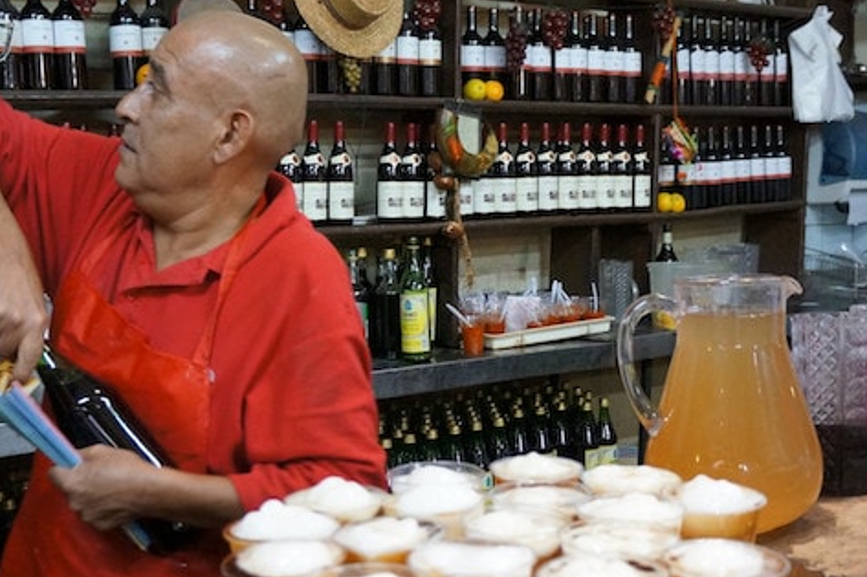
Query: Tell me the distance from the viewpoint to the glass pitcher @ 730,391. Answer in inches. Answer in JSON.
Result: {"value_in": 60.0}
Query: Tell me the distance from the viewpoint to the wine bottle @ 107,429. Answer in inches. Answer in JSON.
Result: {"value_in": 64.4}
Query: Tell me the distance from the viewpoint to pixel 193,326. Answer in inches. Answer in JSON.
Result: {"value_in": 66.5}
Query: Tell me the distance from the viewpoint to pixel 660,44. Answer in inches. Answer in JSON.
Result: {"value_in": 139.4}
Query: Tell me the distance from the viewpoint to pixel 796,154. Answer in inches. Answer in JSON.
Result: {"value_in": 161.4}
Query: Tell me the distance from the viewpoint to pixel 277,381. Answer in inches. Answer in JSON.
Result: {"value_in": 65.7}
